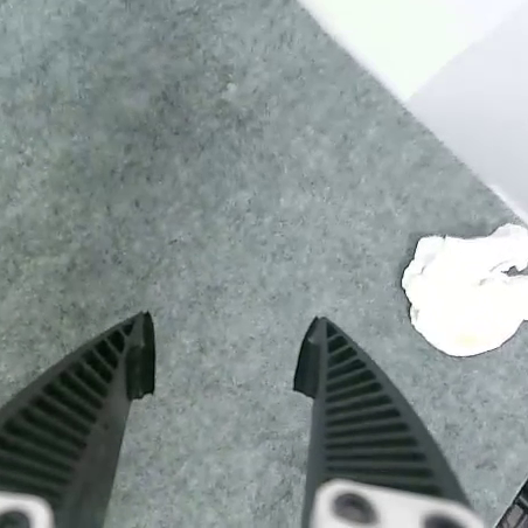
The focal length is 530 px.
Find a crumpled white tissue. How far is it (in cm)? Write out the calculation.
Position in the image: (471, 289)
Opposite edges: (463, 238), (481, 351)
Span in the image = √((481 - 463)² + (351 - 238)²) = 114 px
True span ≈ 6.4 cm
Distance = focal length × true span / span in the image = 530 × 6.4 / 114 = 29.8 cm
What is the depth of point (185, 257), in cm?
28.5
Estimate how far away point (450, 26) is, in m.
0.274
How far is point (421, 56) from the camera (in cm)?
29.7
